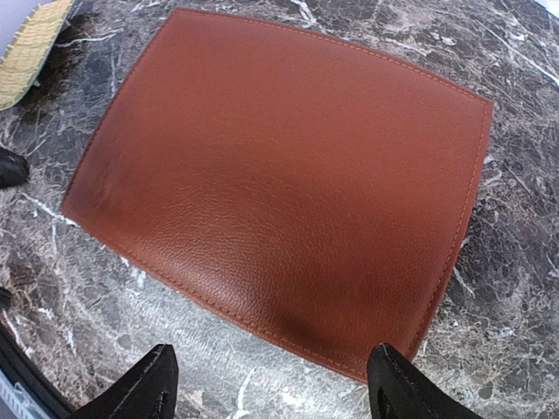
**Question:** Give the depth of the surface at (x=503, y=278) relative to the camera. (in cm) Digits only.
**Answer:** 19.5

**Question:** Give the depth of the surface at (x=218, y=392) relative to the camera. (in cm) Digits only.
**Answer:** 21.9

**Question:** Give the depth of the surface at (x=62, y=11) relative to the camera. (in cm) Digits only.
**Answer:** 31.2

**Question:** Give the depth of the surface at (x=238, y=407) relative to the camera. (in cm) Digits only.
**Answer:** 21.5

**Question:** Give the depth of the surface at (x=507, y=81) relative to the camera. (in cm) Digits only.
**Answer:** 21.6

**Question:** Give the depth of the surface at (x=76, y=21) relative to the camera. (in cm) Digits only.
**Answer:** 33.0

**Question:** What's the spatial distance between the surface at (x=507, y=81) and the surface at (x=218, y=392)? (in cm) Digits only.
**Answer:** 39.8

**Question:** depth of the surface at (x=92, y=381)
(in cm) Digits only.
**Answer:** 24.0

